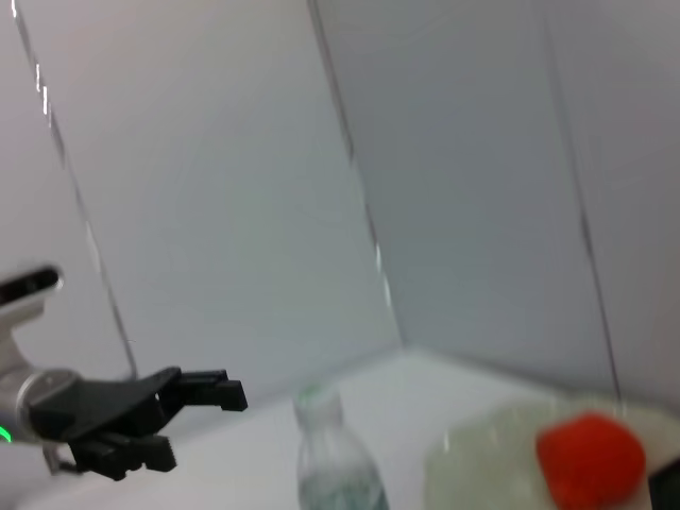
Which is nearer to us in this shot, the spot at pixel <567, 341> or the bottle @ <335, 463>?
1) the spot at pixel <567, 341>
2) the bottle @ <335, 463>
2
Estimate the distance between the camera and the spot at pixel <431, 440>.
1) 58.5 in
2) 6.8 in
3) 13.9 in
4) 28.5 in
4
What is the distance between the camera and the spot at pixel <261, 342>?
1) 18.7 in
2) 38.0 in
2
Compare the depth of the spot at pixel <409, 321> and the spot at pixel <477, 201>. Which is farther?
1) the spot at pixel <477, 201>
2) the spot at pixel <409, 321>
2
